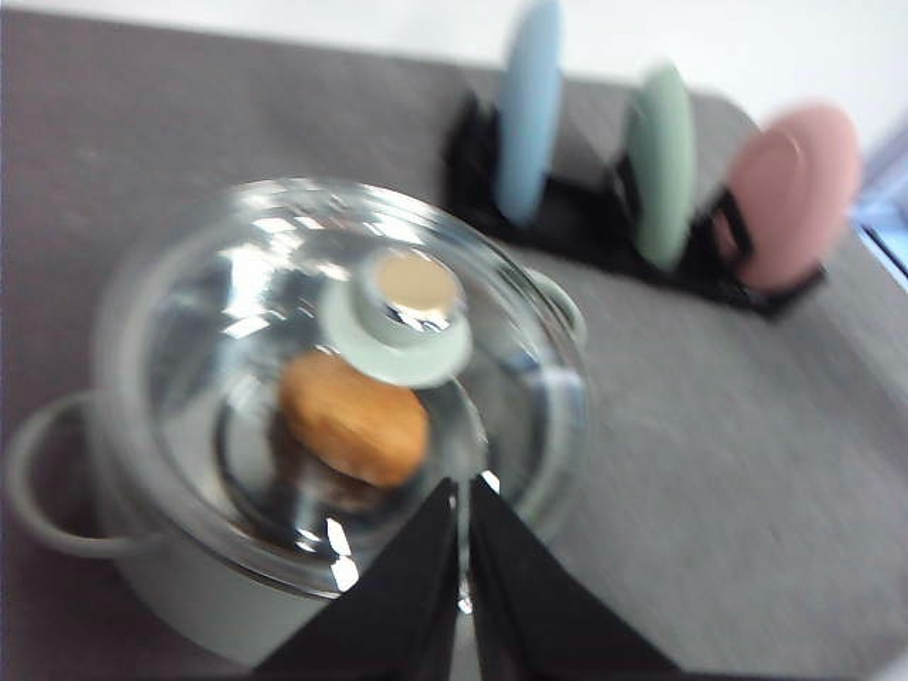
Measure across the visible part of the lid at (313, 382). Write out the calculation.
Real span ≈ 24.7 cm
Edge pixels: (110, 439), (559, 314)
Apparent span = √((559 - 110)² + (439 - 314)²) = 466 px
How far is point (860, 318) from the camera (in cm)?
82.6
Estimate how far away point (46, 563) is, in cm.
34.0
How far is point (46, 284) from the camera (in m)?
0.44
